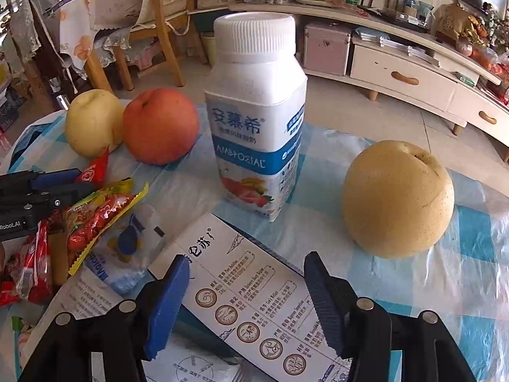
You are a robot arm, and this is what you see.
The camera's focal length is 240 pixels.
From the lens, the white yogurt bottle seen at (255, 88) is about 0.098 m away.
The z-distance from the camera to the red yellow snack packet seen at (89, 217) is 0.136 m.
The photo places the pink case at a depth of 0.872 m.
